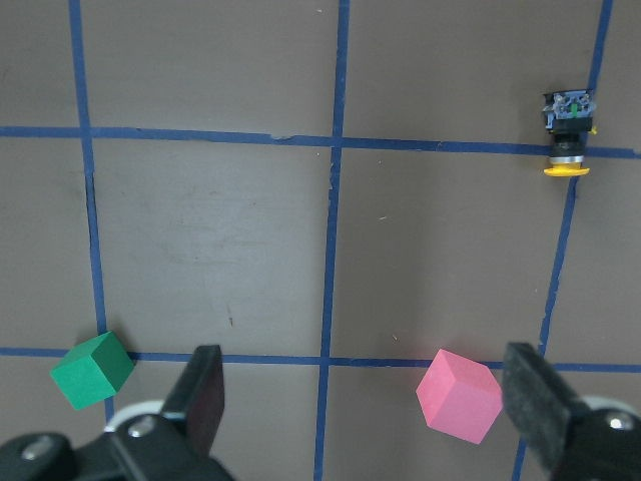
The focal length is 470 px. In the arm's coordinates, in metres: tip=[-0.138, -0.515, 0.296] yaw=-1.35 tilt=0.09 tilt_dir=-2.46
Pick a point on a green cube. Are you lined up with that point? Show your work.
Green cube: pixel (94, 370)
Where the gripper would land: (334, 188)
Gap right in the picture ≈ -0.237 m
Gap up in the picture ≈ -0.164 m
Picture right, in the arm's axes = (cos(yaw), sin(yaw)) = (cos(-1.35), sin(-1.35)) = (0.219, -0.976)
Picture up, in the arm's axes = (-sin(yaw), cos(yaw)) = (0.976, 0.219)
Move = gap right * picture right + gap up * picture up = -0.237 * (0.219, -0.976) + (-0.164) * (0.976, 0.219) = (-0.212, 0.195) m
New position = tip + move = (-0.138, -0.515) + (-0.212, 0.195) = (-0.350, -0.320) m
Length of the move = sqrt((-0.212)^2 + 0.195^2) = 0.288 m
Lined up (within 0.02 m)? 0.288 >= 0.02, so no
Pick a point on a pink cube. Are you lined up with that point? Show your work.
Pink cube: pixel (459, 391)
Where the gripper would land: (334, 188)
Gap right in the picture ≈ 0.116 m
Gap up in the picture ≈ -0.189 m
Picture right, in the arm's axes = (cos(yaw), sin(yaw)) = (cos(-1.35), sin(-1.35)) = (0.219, -0.976)
Picture up, in the arm's axes = (-sin(yaw), cos(yaw)) = (0.976, 0.219)
Move = gap right * picture right + gap up * picture up = 0.116 * (0.219, -0.976) + (-0.189) * (0.976, 0.219) = (-0.159, -0.155) m
New position = tip + move = (-0.138, -0.515) + (-0.159, -0.155) = (-0.297, -0.670) m
Length of the move = sqrt((-0.159)^2 + (-0.155)^2) = 0.222 m
Lined up (within 0.02 m)? 0.222 >= 0.02, so no
